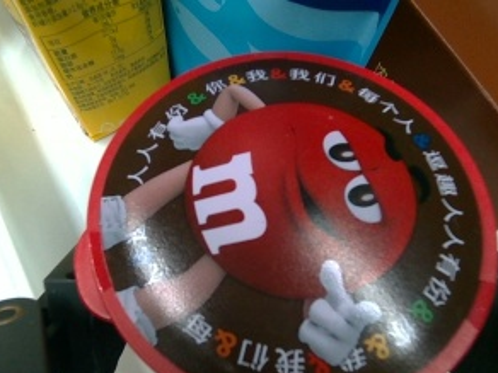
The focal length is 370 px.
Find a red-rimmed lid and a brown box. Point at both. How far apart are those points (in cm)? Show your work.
Red-rimmed lid: pixel (292, 281), depth ≈ 4.8 cm
Brown box: pixel (492, 58), depth ≈ 11.3 cm
Offset in the image plane ≈ 9.0 cm
Depth offset = 11.3 - 4.8 = 6.5 cm
Total distance = sqrt(offset in the image plane^2 + depth offset^2) = sqrt(9.0^2 + 6.5^2) = 11.1 cm
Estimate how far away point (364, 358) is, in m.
0.045
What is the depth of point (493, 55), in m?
0.114
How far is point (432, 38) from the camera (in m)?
0.115
